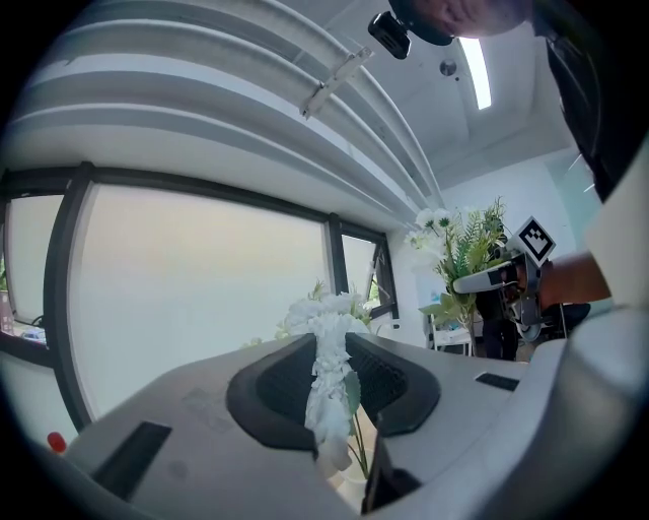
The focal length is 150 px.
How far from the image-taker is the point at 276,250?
76.2 centimetres

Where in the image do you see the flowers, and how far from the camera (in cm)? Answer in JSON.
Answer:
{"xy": [328, 349], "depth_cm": 10.6}

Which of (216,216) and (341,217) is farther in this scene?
(341,217)

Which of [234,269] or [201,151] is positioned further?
[234,269]

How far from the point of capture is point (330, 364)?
104 millimetres

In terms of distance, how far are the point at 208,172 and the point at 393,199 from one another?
3.974ft

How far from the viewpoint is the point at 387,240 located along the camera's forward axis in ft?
4.974

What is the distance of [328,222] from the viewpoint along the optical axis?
40.03 inches

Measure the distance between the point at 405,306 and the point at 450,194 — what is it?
2.030 meters

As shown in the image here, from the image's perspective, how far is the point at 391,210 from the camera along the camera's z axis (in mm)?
1164

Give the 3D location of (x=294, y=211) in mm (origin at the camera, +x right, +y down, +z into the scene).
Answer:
(-180, -269, 833)

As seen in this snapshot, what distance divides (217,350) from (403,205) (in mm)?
1586

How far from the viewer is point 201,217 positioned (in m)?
0.535

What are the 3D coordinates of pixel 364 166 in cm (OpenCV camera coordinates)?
(21.5, -52.7, 77.3)

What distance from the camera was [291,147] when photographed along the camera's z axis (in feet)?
1.869

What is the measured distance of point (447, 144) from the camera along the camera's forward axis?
1.668 m

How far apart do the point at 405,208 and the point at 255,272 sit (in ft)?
4.329

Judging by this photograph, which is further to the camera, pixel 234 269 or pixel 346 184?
pixel 346 184
